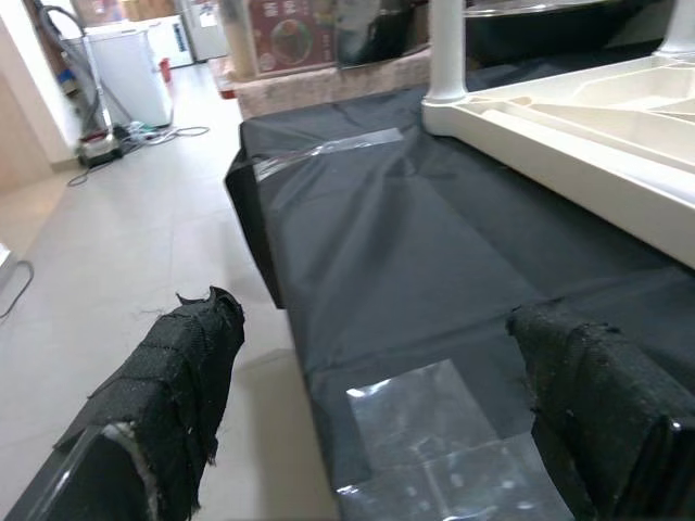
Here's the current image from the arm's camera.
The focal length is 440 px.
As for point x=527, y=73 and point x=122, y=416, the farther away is point x=527, y=73.
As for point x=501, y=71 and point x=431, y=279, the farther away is point x=501, y=71.
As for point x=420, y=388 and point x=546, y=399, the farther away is point x=420, y=388.
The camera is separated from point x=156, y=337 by 7.9 cm.
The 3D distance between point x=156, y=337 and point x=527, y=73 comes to 73.8 cm.
